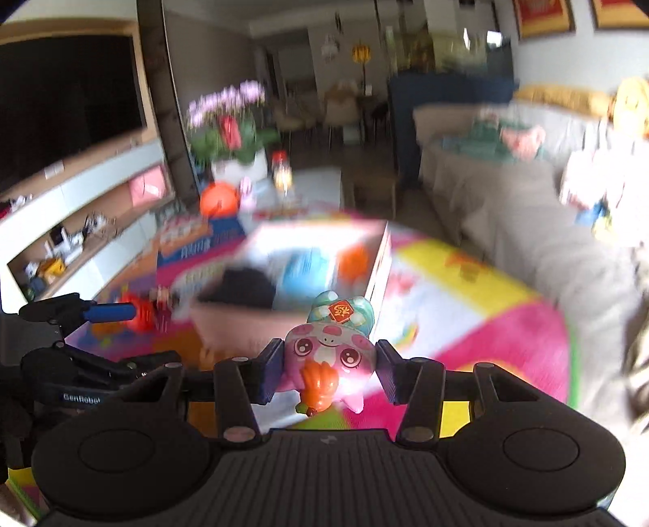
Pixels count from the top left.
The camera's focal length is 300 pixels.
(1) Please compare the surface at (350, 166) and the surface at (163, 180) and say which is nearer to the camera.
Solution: The surface at (163, 180) is nearer.
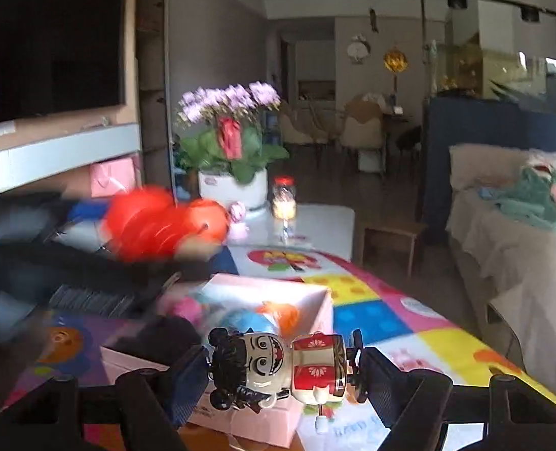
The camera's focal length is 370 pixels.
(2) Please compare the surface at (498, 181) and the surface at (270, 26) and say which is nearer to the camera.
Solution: The surface at (498, 181) is nearer.
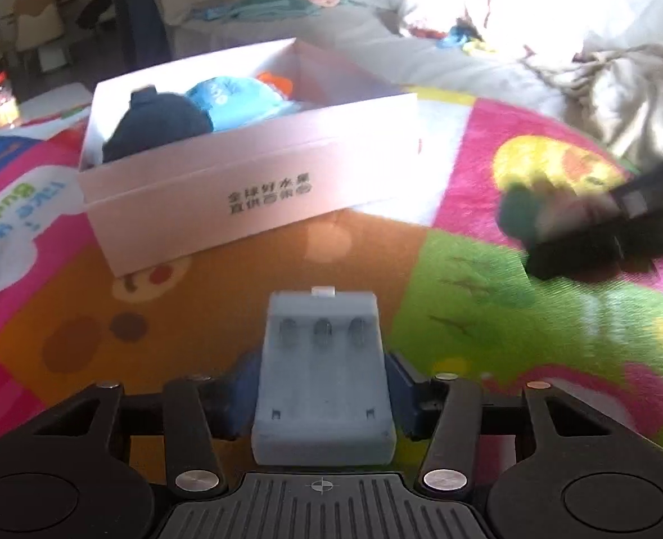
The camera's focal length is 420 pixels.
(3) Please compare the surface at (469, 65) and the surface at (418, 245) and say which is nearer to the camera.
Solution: The surface at (418, 245) is nearer.
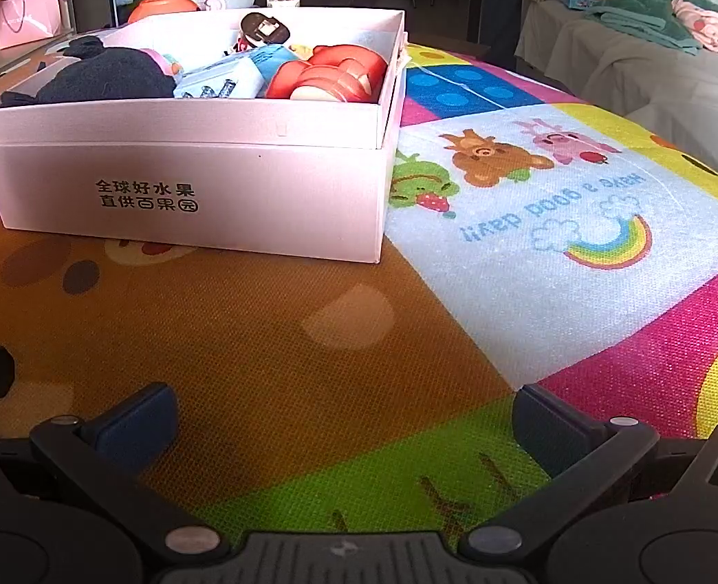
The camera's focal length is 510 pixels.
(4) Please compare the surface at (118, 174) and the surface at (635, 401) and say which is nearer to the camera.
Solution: The surface at (635, 401) is nearer.
